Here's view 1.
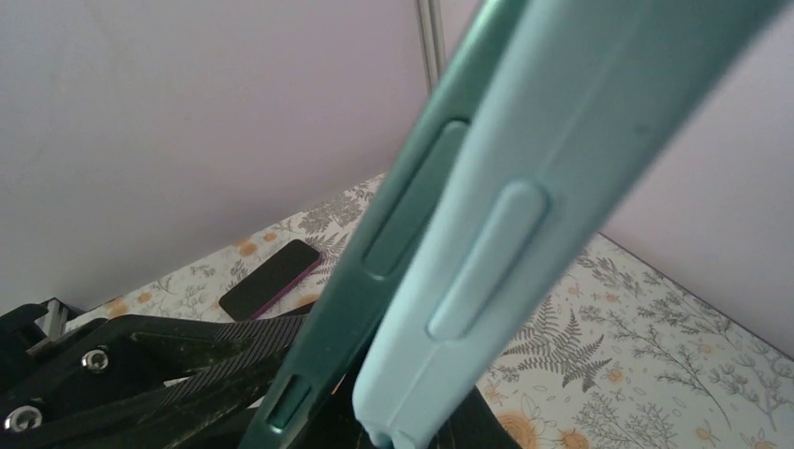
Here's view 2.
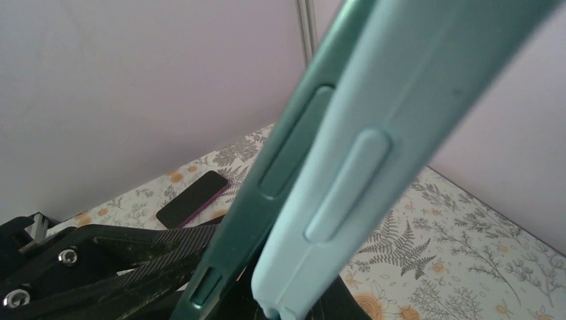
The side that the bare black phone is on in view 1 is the left.
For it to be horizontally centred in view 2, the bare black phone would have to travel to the right.
